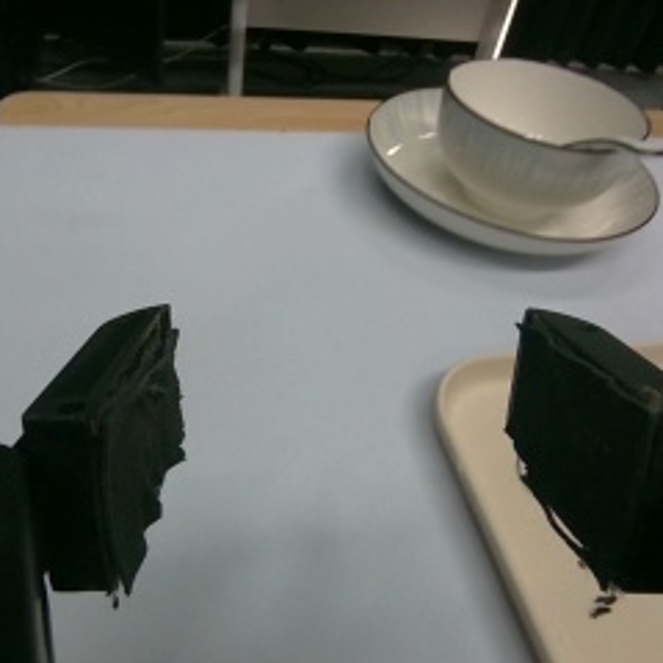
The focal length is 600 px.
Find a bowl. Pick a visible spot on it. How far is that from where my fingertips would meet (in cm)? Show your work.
Where the fingertips would meet: pixel (341, 371), depth ≈ 11.4 cm
Bowl: pixel (529, 109), depth ≈ 38.0 cm
Forward = object depth - fingertip depth = 38.0 - 11.4 = 26.6 cm
Right of the fingertips ≈ 14.2 cm
Down from the fingertips ≈ -15.0 cm
Distance = √(forward² + right² + down²) = √(26.6² + 14.2² + (-15.0)²) = 33.7 cm
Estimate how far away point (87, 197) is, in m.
0.34
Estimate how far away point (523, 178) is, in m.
0.31
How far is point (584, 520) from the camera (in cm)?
8.3
